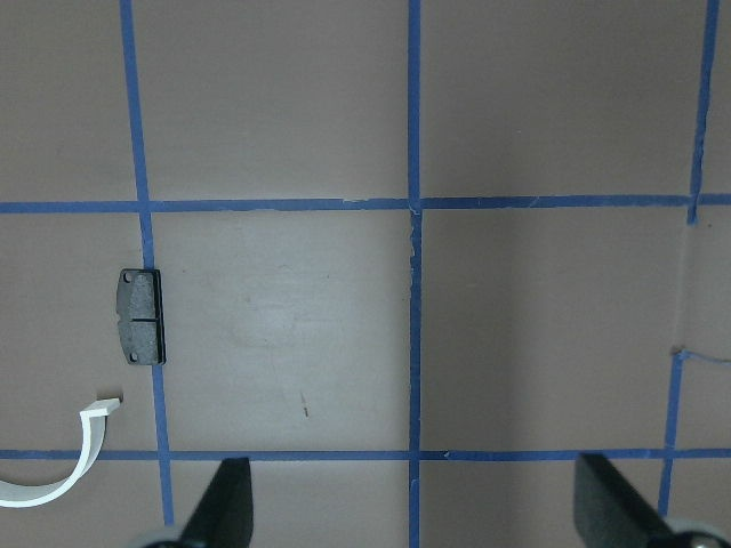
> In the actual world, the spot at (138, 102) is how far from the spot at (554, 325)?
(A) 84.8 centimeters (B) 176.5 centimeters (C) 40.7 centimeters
C
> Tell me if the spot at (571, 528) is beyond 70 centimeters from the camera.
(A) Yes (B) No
B
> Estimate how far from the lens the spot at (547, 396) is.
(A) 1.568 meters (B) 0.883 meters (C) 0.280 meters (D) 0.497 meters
D
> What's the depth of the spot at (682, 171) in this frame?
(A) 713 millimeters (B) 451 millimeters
B
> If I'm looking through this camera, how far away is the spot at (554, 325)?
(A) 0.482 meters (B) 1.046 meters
A
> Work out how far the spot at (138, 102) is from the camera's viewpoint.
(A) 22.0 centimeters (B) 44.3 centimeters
B
